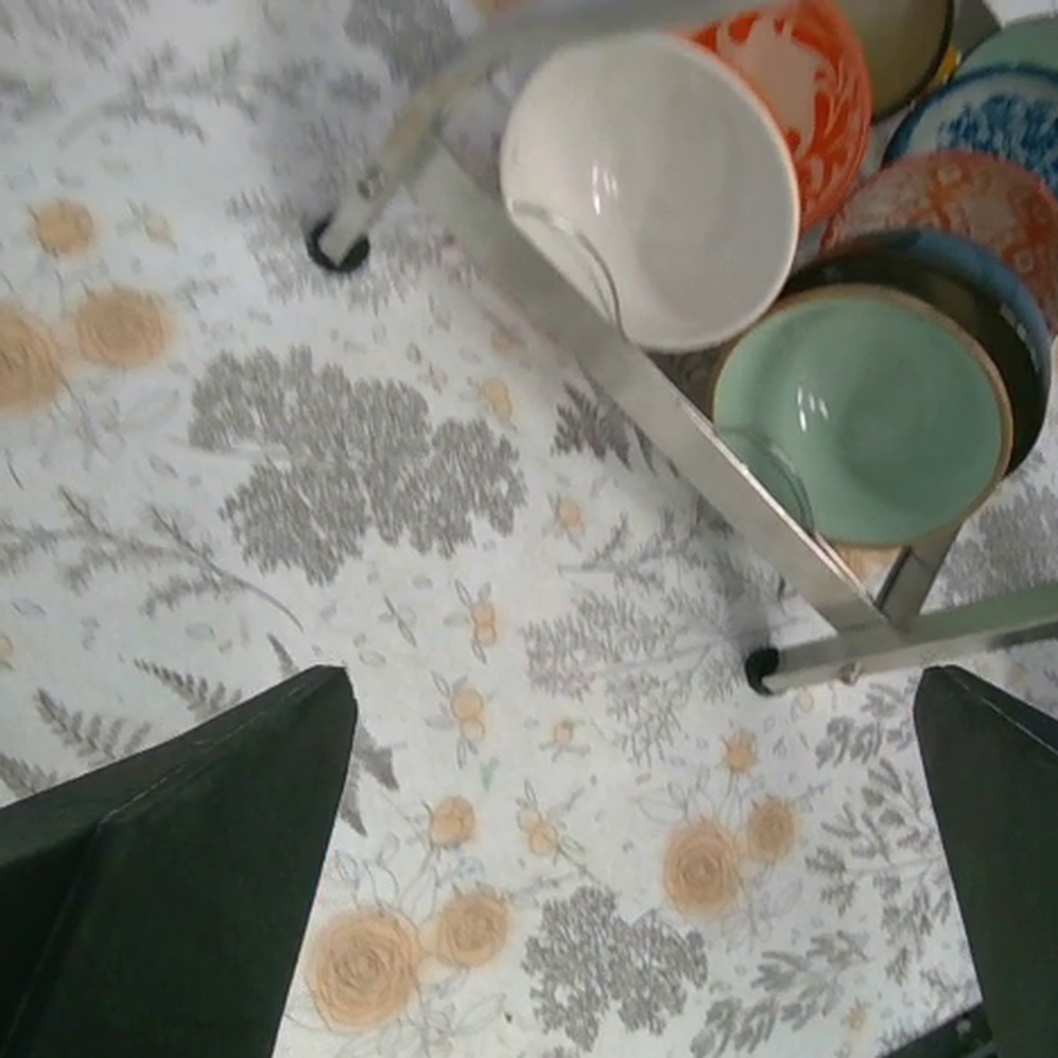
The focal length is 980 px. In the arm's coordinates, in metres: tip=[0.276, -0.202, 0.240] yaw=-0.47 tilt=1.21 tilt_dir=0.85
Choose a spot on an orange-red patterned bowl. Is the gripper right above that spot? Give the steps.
Orange-red patterned bowl: pixel (964, 193)
Going straight down, the gripper lands at: (278, 751)
Offset right in the image ~ 0.215 m
Offset up in the image ~ 0.225 m
Image right, in the arm's axes = (cos(yaw), sin(yaw)) = (cos(-0.47), sin(-0.47)) = (0.892, -0.453)
Image up, in the arm's axes = (-sin(yaw), cos(yaw)) = (0.453, 0.892)
Move = offset right * image right + offset up * image up = 0.215 * (0.892, -0.453) + 0.225 * (0.453, 0.892) = (0.294, 0.103) m
Target = tip + move = (0.276, -0.202) + (0.294, 0.103) = (0.570, -0.099) m
Length of the move = sqrt(0.294**2 + 0.103**2) = 0.312 m
Lined up (within 0.02 m)? 0.312 >= 0.02, so no
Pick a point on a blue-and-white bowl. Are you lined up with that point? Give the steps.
Blue-and-white bowl: pixel (1018, 114)
Going straight down, the gripper lands at: (278, 751)
Offset right in the image ~ 0.279 m
Offset up in the image ~ 0.300 m
Image right, in the arm's axes = (cos(yaw), sin(yaw)) = (cos(-0.47), sin(-0.47)) = (0.892, -0.453)
Image up, in the arm's axes = (-sin(yaw), cos(yaw)) = (0.453, 0.892)
Move = offset right * image right + offset up * image up = 0.279 * (0.892, -0.453) + 0.300 * (0.453, 0.892) = (0.385, 0.141) m
Target = tip + move = (0.276, -0.202) + (0.385, 0.141) = (0.661, -0.061) m
Length of the move = sqrt(0.385**2 + 0.141**2) = 0.410 m
Lined up (within 0.02 m)? 0.410 >= 0.02, so no
